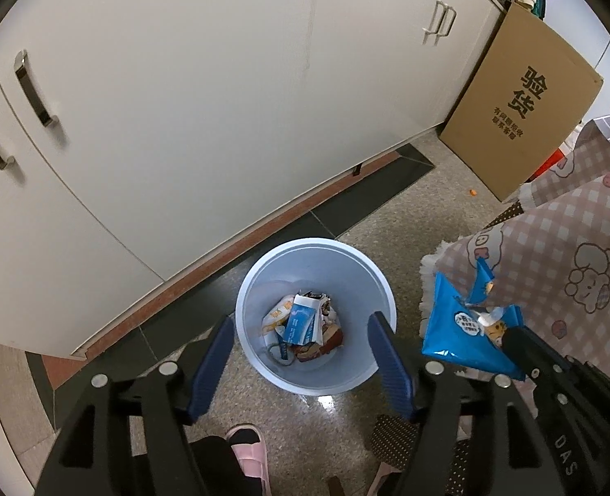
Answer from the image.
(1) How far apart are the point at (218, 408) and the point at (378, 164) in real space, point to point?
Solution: From the point at (218, 408) to the point at (378, 164) it is 92.0 centimeters.
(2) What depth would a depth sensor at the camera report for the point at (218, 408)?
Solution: The point at (218, 408) appears at a camera distance of 49.2 centimeters.
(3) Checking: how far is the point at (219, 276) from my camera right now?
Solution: The point at (219, 276) is at a depth of 64.0 centimeters.
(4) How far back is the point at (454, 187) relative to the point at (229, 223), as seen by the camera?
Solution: In this image, the point at (454, 187) is behind the point at (229, 223) by roughly 33.8 centimeters.
